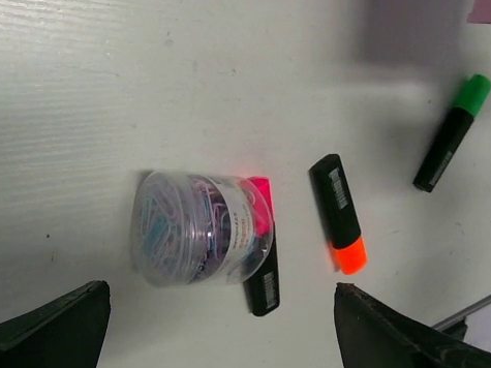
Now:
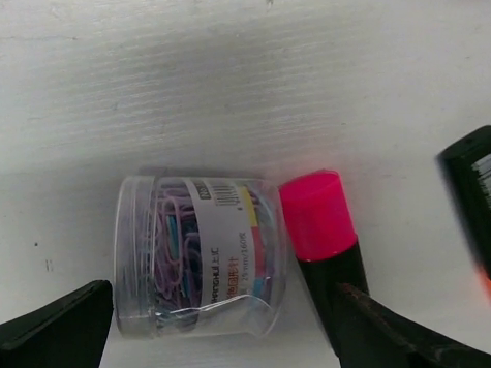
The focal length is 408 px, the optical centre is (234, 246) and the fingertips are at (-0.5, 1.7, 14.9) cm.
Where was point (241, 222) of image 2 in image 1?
[241, 198]
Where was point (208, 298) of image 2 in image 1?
[232, 245]
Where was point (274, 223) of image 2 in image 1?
[255, 201]
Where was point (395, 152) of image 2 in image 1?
[288, 167]
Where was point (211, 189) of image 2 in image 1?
[217, 179]
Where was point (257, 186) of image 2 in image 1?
[235, 180]
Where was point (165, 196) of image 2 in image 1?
[197, 181]
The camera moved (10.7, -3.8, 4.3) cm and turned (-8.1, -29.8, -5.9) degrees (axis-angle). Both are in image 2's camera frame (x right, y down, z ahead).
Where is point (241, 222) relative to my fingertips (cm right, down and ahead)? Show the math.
Match in image 1: (241, 198)
Lens distortion: small
With the camera's turn undone = (241, 198) rotated by (8.1, 29.8, 5.9) degrees = (491, 137)
Parallax in x = 491 - 241 = 250 px
Pixels from centre = 491 - 234 = 257 px
Depth = (focal length * move right - pixels from centre * move ahead) / parallax = (408 * 10.7 - 257 * 4.3) / 250 = (4365.6 - 1105.1) / 250 = 3260.5 / 250 = 13.0 cm
Right of the camera = (x - centre x) * depth / focal length = (241 - 234) * 13.0 / 408 = 0.2 cm
Down from the camera = (y - centre y) * depth / focal length = (222 - 246) * 13.0 / 408 = -0.8 cm
Offset = (right, down, depth) - fingertips = (0.2, -0.8, 13.0) - (-0.5, 1.7, 14.9) = (0.7, -2.5, -1.9) cm
Between the fingers? no
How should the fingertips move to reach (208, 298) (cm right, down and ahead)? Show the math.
Match in image 1: (232, 245)
Lens distortion: small
With the camera's turn undone = (232, 245) rotated by (8.1, 29.8, 5.9) degrees = (470, 193)
Parallax in x = 470 - 208 = 262 px
Pixels from centre = 470 - 234 = 236 px
Depth = (focal length * move right - pixels from centre * move ahead) / parallax = (408 * 10.7 - 236 * 4.3) / 262 = (4365.6 - 1014.8) / 262 = 3350.8 / 262 = 12.8 cm
Right of the camera = (x - centre x) * depth / focal length = (208 - 234) * 12.8 / 408 = -0.8 cm
Down from the camera = (y - centre y) * depth / focal length = (298 - 246) * 12.8 / 408 = 1.6 cm
Offset = (right, down, depth) - fingertips = (-0.8, 1.6, 12.8) - (-0.5, 1.7, 14.9) = (-0.3, -0.1, -2.1) cm
Between the fingers? maybe
